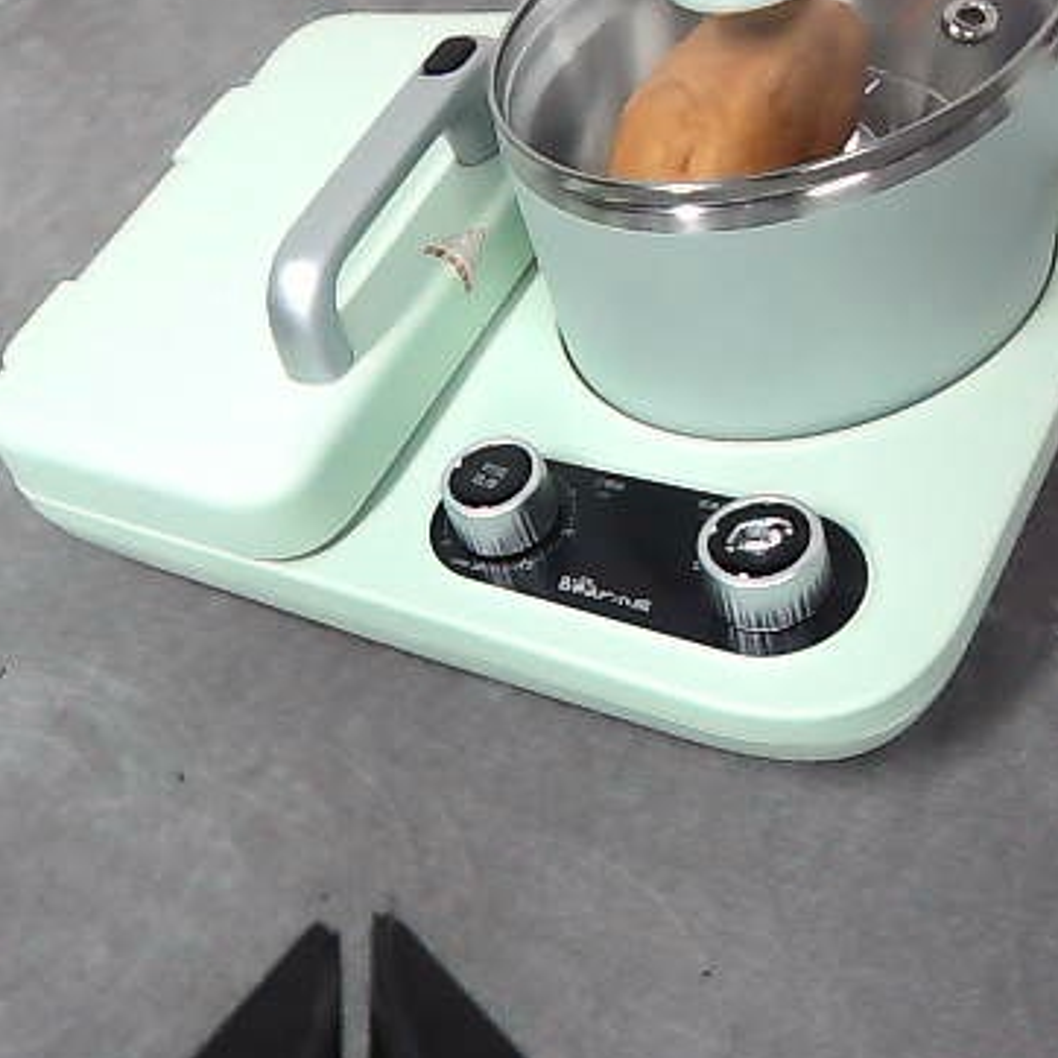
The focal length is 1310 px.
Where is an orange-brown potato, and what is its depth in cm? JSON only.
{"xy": [735, 103], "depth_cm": 36.1}
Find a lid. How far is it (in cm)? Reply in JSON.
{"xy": [787, 74], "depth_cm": 36.1}
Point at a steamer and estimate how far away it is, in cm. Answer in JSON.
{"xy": [793, 290], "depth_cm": 34.6}
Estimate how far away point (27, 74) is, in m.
0.849
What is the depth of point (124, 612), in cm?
53.0
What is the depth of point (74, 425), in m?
0.467
